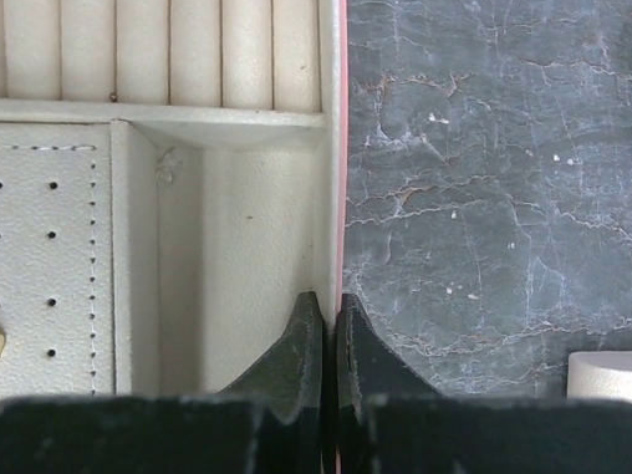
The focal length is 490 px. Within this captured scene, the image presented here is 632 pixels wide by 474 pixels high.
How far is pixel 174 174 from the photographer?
141mm

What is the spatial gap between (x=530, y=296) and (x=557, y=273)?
0.056 feet

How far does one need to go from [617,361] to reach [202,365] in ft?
0.564

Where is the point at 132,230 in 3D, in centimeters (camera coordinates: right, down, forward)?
(-4.4, -0.1, 11.9)

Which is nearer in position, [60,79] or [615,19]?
[60,79]

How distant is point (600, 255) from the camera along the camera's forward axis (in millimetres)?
218

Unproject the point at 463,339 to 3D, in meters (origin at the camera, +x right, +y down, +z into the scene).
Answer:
(0.065, 0.045, 0.211)

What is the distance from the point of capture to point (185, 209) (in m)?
0.142

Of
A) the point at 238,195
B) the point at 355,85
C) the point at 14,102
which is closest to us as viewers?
the point at 14,102

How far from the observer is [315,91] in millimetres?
133

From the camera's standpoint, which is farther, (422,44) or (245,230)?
(422,44)

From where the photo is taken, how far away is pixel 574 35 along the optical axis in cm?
21.4

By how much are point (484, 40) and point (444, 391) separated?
15.5 cm

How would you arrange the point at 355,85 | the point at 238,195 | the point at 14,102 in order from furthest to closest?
1. the point at 355,85
2. the point at 238,195
3. the point at 14,102

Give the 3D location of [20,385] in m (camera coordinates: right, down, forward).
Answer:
(-0.069, 0.034, 0.116)

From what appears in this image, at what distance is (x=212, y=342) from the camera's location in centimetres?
14.3

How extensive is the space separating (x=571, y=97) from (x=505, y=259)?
80 mm

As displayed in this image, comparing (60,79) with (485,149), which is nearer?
(60,79)

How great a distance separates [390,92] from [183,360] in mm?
135

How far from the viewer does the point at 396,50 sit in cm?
20.5

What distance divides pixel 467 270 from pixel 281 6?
13.3 cm

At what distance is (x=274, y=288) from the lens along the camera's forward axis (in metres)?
0.145

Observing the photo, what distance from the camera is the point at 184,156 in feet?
0.462
